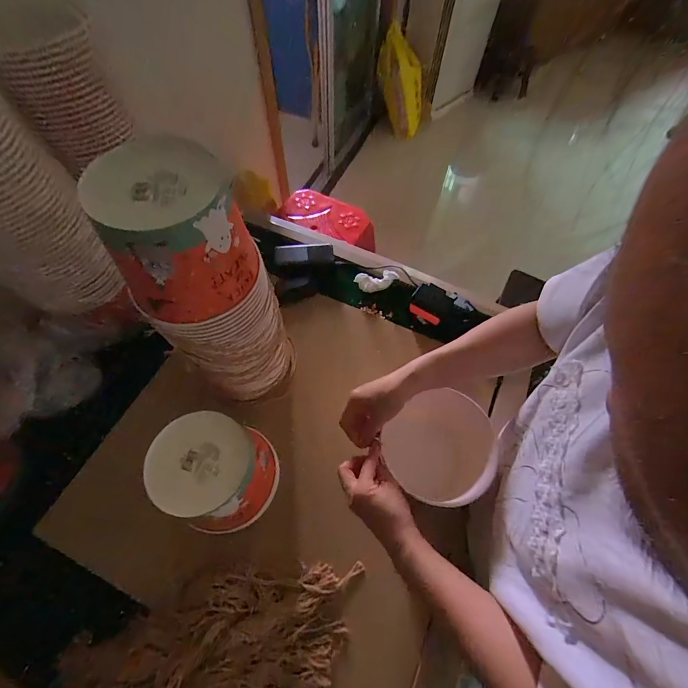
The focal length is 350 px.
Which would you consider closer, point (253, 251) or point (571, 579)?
point (571, 579)

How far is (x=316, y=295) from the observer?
2.426 feet

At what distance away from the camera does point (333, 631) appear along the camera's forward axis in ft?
1.591

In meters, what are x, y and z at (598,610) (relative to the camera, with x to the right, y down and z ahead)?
(0.173, 0.181, 0.240)

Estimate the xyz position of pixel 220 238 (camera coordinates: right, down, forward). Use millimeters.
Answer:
(-124, -106, 354)

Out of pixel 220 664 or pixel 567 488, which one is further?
pixel 220 664

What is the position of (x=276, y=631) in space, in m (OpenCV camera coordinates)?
(-0.089, 0.378, 0.463)

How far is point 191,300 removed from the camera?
389 mm

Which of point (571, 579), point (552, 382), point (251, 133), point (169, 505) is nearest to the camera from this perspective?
point (571, 579)

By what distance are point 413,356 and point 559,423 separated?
41.2cm

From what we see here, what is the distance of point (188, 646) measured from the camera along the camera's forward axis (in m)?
0.433

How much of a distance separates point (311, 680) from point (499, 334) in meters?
0.508

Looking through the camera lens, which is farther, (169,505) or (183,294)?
(169,505)

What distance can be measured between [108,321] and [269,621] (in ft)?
1.756

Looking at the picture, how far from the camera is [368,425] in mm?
490

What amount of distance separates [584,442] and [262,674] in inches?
18.45

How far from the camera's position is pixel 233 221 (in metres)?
0.373

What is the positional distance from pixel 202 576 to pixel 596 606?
47.7 centimetres

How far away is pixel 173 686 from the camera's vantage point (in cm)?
41.1

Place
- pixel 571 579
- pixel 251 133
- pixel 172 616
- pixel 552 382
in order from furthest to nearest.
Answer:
pixel 251 133
pixel 172 616
pixel 552 382
pixel 571 579

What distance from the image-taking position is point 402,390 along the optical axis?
47.0 centimetres

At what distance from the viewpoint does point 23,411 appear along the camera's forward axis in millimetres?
557

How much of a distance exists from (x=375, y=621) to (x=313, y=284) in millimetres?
582
